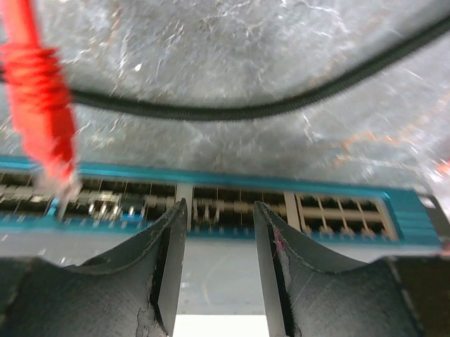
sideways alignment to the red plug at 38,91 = left 4 centimetres
